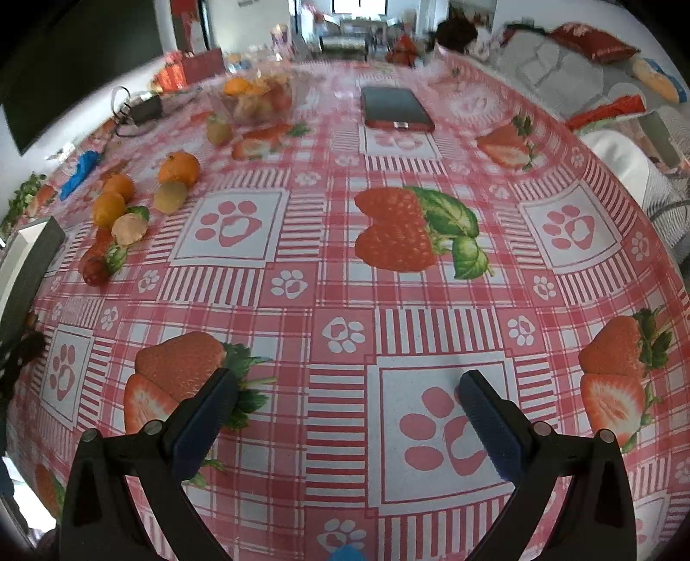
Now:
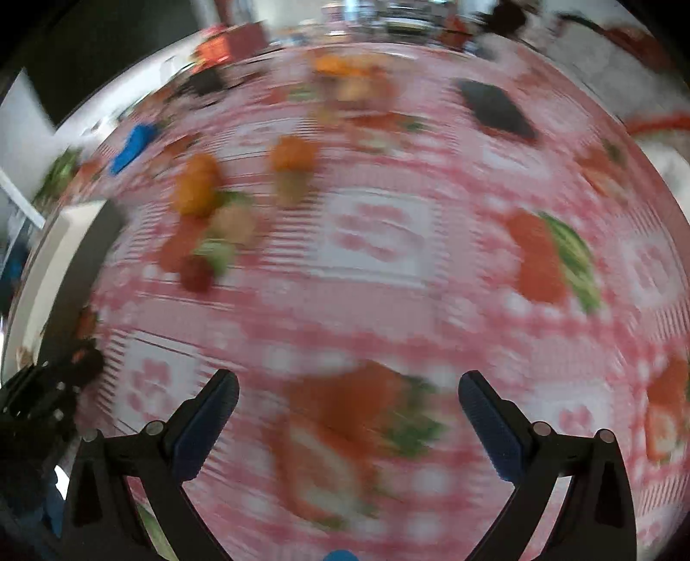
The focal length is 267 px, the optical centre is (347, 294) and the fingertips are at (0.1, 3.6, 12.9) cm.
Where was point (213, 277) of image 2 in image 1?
[111, 275]
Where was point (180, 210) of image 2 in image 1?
[98, 225]
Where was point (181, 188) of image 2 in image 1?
[97, 206]
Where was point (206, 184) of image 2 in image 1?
[119, 202]
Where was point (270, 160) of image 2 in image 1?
[159, 176]
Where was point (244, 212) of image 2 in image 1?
[139, 221]
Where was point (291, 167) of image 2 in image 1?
[173, 179]
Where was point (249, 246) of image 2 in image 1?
[138, 248]
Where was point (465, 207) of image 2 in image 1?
[320, 192]
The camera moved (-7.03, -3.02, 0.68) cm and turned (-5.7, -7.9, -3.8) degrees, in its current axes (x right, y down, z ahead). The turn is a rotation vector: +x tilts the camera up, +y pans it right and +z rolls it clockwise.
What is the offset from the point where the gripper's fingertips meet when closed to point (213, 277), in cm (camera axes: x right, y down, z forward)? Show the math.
In image 1: (111, 275)
Lens distortion: too large to triangulate
Depth: about 15.5 cm
Right of the camera: about -8.6 cm
Down from the camera: about -1.1 cm
Offset = (right, down, depth) - fingertips = (-8.6, -1.1, 15.5) - (0.1, 3.6, 12.9) = (-8.7, -4.7, 2.6) cm
Is that point where the fingertips would close? no
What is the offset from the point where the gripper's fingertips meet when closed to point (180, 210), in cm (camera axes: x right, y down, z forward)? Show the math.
In image 1: (98, 225)
Lens distortion: too large to triangulate
Depth: about 16.4 cm
Right of the camera: about -12.6 cm
Down from the camera: about -6.3 cm
Offset = (right, down, depth) - fingertips = (-12.6, -6.3, 16.4) - (0.1, 3.6, 12.9) = (-12.7, -9.9, 3.5) cm
Is that point where the fingertips would close? no
